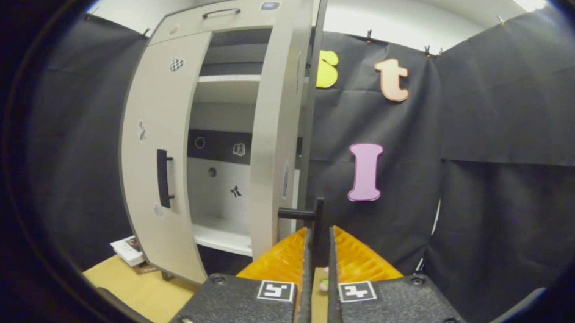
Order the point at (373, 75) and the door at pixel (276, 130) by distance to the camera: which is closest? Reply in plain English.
Of the point at (373, 75) and the door at pixel (276, 130), the shallower in depth is the door at pixel (276, 130).
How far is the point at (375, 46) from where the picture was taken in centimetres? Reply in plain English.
From the viewpoint of this photo, the point at (375, 46) is 88.7 cm away.
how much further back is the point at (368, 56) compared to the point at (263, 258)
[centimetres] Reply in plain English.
The distance from the camera to the point at (368, 56) exceeds that to the point at (263, 258) by 79.8 cm.
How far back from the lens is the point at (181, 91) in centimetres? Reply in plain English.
The depth of the point at (181, 91) is 37.6 cm.
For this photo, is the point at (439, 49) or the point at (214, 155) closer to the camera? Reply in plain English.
Measured from the camera, the closer of the point at (439, 49) and the point at (214, 155) is the point at (214, 155).
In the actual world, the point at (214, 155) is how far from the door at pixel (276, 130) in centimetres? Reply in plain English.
The actual distance between the point at (214, 155) and the door at pixel (276, 130) is close to 66.5 cm.
